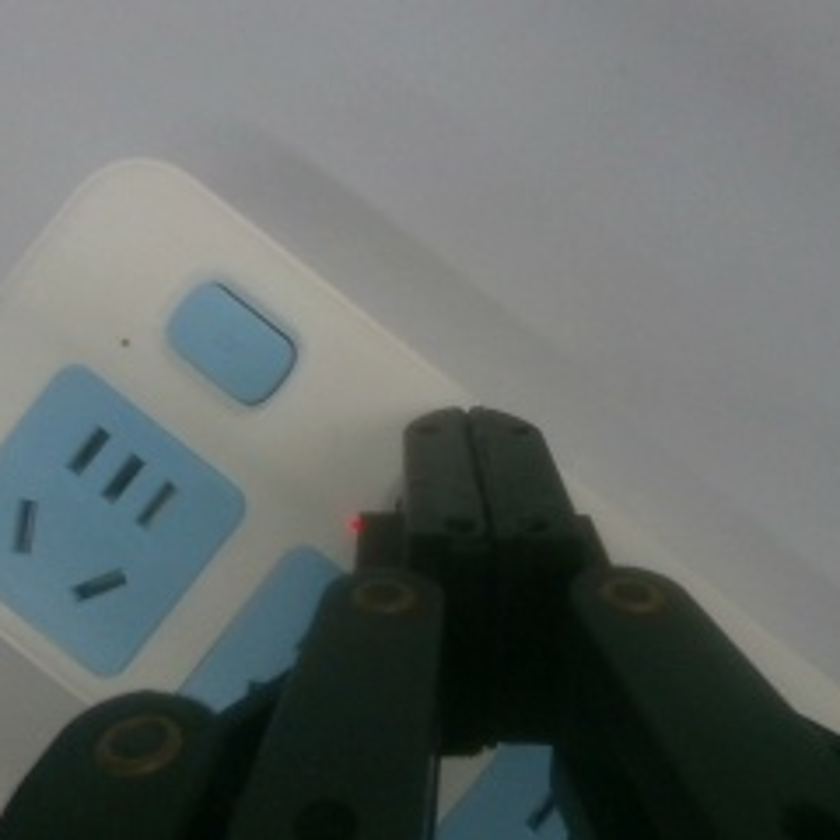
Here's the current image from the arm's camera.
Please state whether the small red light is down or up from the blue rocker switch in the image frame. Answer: down
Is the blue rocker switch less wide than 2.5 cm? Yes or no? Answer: Yes.
